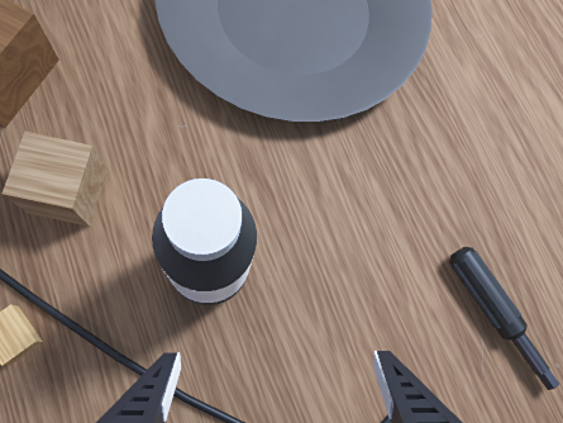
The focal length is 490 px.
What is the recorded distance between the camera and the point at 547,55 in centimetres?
36.1

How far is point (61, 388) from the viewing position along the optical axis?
0.259 m

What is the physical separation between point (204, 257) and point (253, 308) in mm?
104

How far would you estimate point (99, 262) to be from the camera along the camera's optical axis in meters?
0.281

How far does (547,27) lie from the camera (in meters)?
0.368

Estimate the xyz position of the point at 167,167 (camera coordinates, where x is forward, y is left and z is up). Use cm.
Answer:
(30.2, 7.1, 2.7)

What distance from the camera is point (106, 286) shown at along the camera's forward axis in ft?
0.910

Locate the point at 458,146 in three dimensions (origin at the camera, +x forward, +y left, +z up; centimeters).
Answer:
(33.1, -11.8, 4.3)

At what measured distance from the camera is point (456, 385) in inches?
11.22

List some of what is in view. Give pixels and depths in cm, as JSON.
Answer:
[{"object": "plate", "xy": [294, 13], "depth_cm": 34.1}, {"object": "bottle", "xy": [205, 239], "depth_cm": 18.3}, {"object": "block", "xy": [9, 334], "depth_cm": 25.4}, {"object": "screwdriver", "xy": [499, 309], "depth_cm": 28.4}]

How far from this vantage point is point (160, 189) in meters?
0.298

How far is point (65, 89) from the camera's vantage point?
0.309 metres
